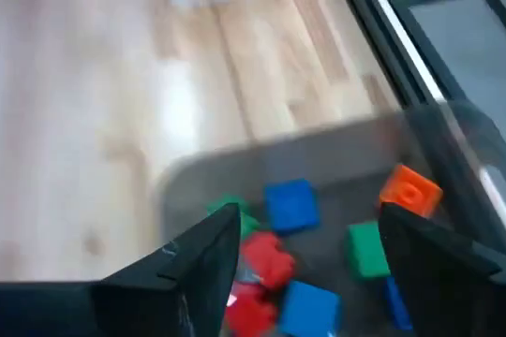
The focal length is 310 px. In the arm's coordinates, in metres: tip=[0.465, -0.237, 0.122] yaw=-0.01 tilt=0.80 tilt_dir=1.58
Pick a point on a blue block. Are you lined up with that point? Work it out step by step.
Blue block: pixel (311, 305)
Going straight down, the gripper lands at: (306, 265)
Error right in the picture ≈ 0.001 m
Error up in the picture ≈ -0.028 m
Picture right, in the arm's axes = (cos(yaw), sin(yaw)) = (cos(-0.01), sin(-0.01)) = (1.000, -0.010)
Picture up, in the arm's axes = (-sin(yaw), cos(yaw)) = (0.010, 1.000)
Move = error right · picture right + error up · picture up = 0.001 · (1.000, -0.010) + (-0.028) · (0.010, 1.000) = (0.001, -0.028) m
Target = tip + move = (0.465, -0.237) + (0.001, -0.028) = (0.466, -0.265) m
Length of the move = √(0.001² + (-0.028)²) = 0.028 m
Lined up (within 0.02 m)? 0.028 ≥ 0.02, so no
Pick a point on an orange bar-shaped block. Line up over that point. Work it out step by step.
Orange bar-shaped block: pixel (411, 191)
Going straight down, the gripper lands at: (306, 265)
Error right in the picture ≈ 0.075 m
Error up in the picture ≈ 0.046 m
Picture right, in the arm's axes = (cos(yaw), sin(yaw)) = (cos(-0.01), sin(-0.01)) = (1.000, -0.010)
Picture up, in the arm's axes = (-sin(yaw), cos(yaw)) = (0.010, 1.000)
Move = error right · picture right + error up · picture up = 0.075 · (1.000, -0.010) + 0.046 · (0.010, 1.000) = (0.075, 0.045) m
Target = tip + move = (0.465, -0.237) + (0.075, 0.045) = (0.540, -0.192) m
Length of the move = √(0.075² + 0.045²) = 0.087 m
Lined up before the move (within 0.02 m)? 0.087 ≥ 0.02, so no
